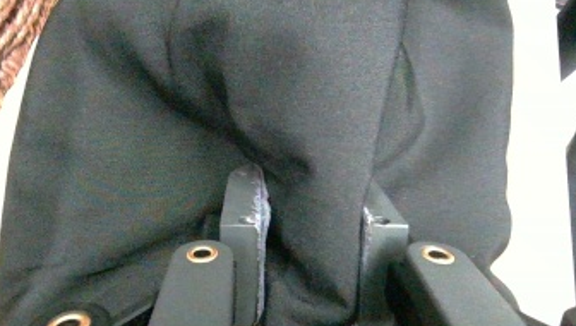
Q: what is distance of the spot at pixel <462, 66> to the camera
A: 13 cm.
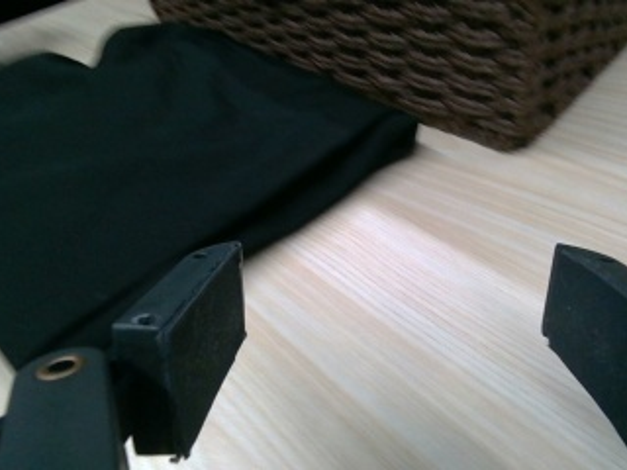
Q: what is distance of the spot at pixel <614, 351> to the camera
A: 7 cm.
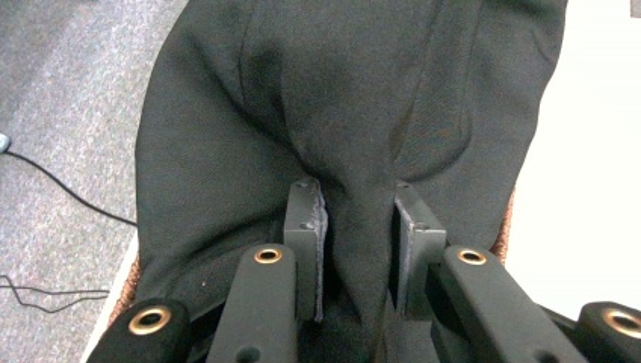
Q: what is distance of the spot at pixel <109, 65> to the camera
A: 128 cm.
